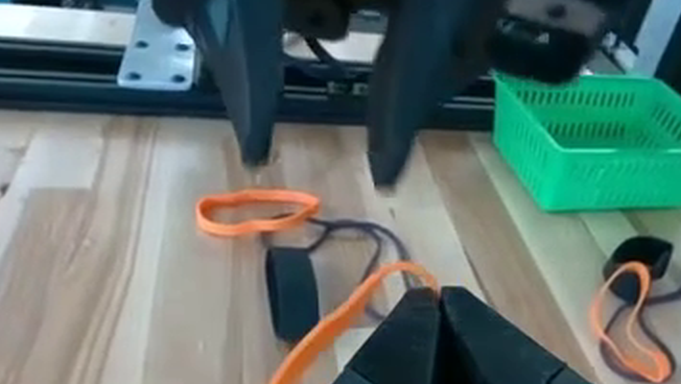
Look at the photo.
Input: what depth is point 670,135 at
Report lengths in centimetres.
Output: 46.9 cm
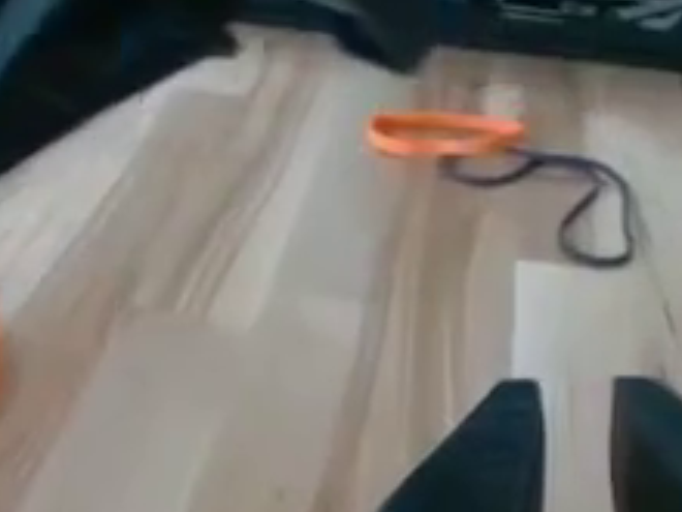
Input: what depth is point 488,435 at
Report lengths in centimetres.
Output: 8.7 cm
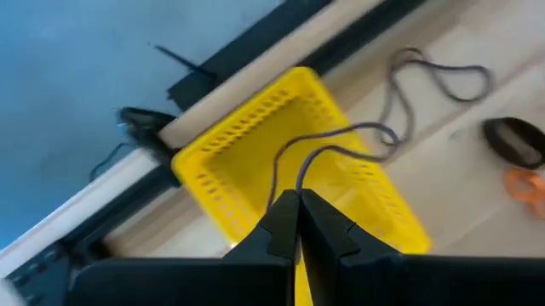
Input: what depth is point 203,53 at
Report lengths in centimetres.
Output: 104.0 cm
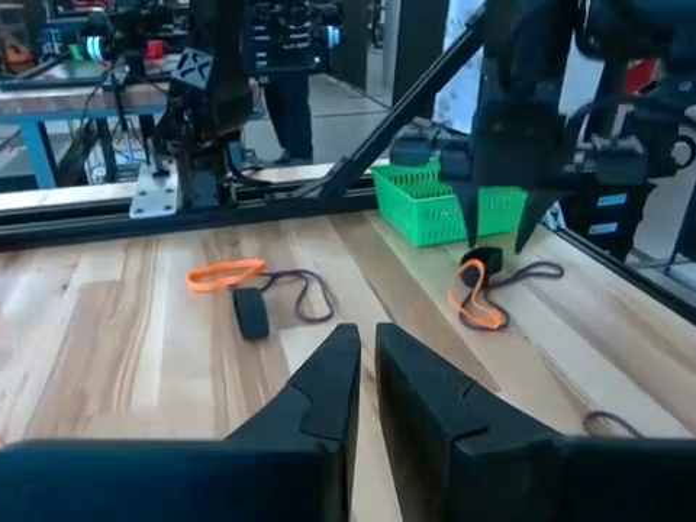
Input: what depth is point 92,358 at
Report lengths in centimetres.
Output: 33.1 cm
